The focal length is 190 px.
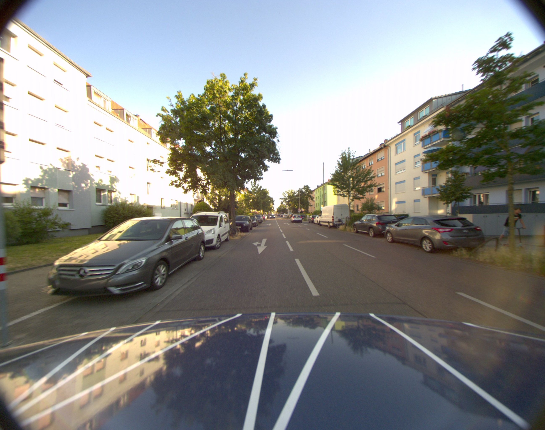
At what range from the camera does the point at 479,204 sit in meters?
19.2

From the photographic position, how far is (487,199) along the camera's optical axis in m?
17.7

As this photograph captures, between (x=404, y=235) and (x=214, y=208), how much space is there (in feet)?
111

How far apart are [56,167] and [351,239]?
19.5 meters

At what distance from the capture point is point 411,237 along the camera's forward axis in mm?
8444

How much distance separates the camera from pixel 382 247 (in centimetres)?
918

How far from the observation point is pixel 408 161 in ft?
84.6

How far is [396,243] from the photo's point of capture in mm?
10161

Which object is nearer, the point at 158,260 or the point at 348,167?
the point at 158,260

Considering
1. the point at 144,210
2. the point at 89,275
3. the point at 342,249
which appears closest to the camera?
the point at 89,275

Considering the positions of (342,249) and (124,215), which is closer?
(342,249)

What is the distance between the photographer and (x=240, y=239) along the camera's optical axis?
13035 millimetres

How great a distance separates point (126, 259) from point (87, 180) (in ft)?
52.2

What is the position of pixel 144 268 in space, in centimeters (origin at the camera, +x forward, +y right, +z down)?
(373, -251, 100)

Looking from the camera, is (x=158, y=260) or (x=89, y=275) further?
(x=158, y=260)

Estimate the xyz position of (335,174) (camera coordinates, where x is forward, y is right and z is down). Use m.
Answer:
(17.39, 5.64, -3.91)

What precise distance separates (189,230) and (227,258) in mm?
2112

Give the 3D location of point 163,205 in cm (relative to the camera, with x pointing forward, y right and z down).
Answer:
(2553, -1468, -153)

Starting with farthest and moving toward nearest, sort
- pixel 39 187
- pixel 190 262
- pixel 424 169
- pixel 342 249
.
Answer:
pixel 424 169 → pixel 39 187 → pixel 342 249 → pixel 190 262

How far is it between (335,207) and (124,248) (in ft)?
61.9

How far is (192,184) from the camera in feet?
38.4

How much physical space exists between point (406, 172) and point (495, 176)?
23.1 m

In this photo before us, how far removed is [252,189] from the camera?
3069cm
